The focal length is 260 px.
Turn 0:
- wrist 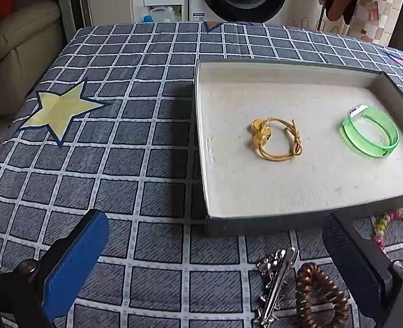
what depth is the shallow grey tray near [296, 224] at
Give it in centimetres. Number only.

18.8

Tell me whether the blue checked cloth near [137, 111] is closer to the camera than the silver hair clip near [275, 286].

No.

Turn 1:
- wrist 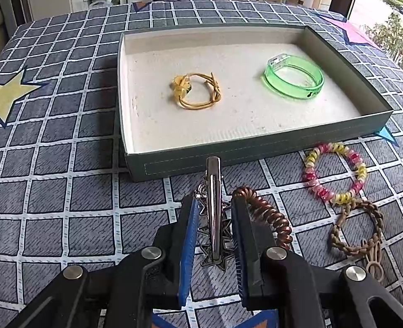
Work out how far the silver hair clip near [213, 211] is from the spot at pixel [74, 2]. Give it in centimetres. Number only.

137.6

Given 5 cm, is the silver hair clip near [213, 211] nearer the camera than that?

No.

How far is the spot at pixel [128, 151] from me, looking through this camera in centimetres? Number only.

19.6

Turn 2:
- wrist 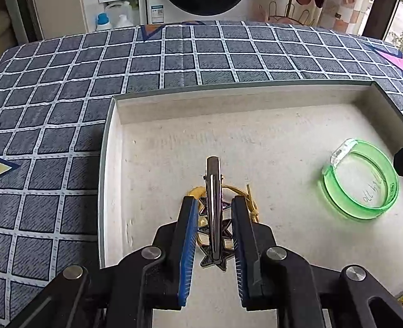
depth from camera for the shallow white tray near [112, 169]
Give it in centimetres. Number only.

19.1

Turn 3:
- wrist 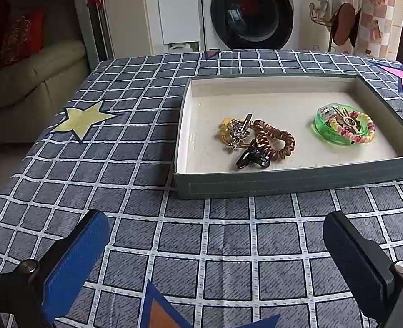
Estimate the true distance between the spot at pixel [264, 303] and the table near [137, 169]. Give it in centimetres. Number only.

19.8

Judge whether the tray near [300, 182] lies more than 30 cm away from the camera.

No.

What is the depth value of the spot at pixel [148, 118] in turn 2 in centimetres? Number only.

23.3

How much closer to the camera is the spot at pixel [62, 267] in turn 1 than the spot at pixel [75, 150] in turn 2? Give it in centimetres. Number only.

6.1

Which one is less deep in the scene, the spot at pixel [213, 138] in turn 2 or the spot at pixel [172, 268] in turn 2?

spot at pixel [172, 268] in turn 2

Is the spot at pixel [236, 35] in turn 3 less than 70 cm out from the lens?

No.

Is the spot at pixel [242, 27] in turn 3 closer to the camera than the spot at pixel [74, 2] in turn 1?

No.

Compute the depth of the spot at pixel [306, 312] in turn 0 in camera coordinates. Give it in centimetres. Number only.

14.8

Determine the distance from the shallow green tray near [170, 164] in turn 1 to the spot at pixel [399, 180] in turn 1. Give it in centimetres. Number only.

23.9

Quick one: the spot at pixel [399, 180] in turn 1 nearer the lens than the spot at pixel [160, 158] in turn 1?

No.

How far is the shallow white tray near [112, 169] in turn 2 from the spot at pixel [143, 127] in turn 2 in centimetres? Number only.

6.0

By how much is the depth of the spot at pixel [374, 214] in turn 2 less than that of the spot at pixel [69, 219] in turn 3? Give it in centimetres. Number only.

7.2

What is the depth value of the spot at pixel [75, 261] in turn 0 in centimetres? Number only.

8.0

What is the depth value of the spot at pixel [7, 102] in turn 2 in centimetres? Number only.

25.8

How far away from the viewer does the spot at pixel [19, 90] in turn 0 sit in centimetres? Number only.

85.4

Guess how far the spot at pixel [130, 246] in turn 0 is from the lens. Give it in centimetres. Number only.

19.2

